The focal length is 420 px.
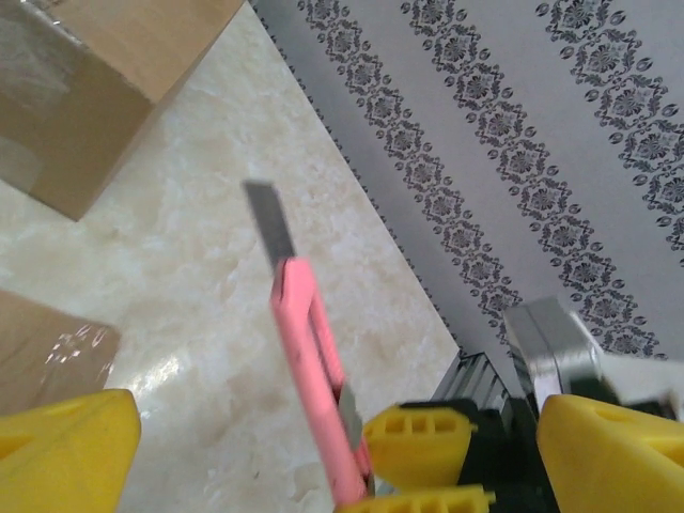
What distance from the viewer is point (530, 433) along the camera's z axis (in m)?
0.186

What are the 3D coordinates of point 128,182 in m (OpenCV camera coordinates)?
(-0.194, -0.073, 0.393)

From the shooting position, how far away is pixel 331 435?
15.2cm

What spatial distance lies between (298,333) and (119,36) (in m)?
0.219

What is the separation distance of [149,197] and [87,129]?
0.140 meters

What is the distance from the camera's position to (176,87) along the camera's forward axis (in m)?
0.292

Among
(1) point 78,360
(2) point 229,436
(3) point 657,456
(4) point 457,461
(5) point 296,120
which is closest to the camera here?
(3) point 657,456

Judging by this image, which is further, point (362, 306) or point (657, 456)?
point (362, 306)

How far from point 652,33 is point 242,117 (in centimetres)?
47.6

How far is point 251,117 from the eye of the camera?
1.787 ft

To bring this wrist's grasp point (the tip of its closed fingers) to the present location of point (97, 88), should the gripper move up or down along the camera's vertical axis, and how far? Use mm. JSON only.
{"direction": "up", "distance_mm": 133}

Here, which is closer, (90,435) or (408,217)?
(90,435)

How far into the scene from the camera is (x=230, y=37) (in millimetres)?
578

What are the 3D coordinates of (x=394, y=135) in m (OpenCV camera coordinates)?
(0.094, -0.196, 0.659)

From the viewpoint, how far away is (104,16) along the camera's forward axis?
0.237 meters

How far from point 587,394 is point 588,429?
0.070 metres

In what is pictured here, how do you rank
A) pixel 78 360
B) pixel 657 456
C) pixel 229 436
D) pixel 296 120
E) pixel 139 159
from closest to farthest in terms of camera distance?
pixel 657 456 < pixel 78 360 < pixel 229 436 < pixel 139 159 < pixel 296 120

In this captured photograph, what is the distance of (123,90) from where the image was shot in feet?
0.781

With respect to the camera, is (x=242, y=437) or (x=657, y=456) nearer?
(x=657, y=456)

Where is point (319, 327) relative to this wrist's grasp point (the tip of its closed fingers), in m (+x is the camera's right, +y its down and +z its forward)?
(-0.006, -0.011, 0.050)

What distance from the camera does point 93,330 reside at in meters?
0.174

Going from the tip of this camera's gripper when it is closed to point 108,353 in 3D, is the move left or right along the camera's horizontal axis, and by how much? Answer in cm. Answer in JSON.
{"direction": "left", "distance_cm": 9.5}

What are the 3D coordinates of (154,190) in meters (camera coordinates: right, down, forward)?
(-0.176, -0.068, 0.408)

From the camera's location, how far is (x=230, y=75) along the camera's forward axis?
1.799 feet

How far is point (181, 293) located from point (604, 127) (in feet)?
1.718

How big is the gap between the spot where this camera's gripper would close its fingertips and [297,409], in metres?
0.351

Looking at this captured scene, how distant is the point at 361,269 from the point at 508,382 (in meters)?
0.347
